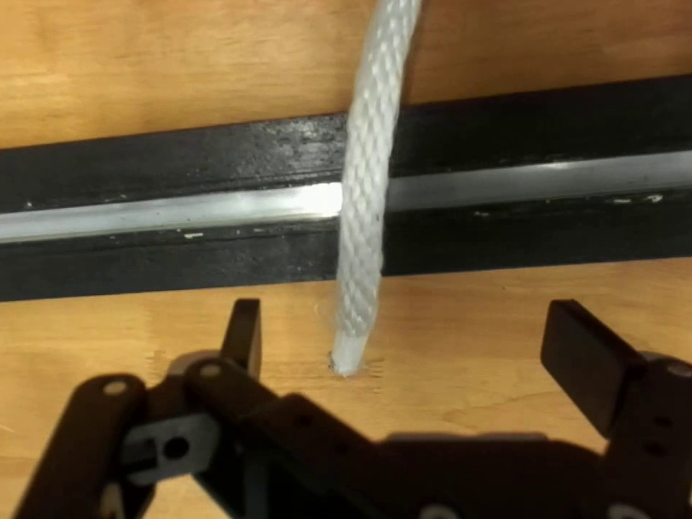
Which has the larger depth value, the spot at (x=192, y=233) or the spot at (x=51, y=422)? the spot at (x=51, y=422)
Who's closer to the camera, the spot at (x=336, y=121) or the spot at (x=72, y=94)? the spot at (x=336, y=121)
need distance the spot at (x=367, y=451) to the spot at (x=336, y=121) about 5.8 inches
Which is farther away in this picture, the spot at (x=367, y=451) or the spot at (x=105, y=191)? the spot at (x=105, y=191)
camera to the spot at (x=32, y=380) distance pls about 12.1 inches
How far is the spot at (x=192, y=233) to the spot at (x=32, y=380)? about 6.9 inches
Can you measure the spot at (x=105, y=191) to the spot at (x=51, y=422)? about 7.2 inches
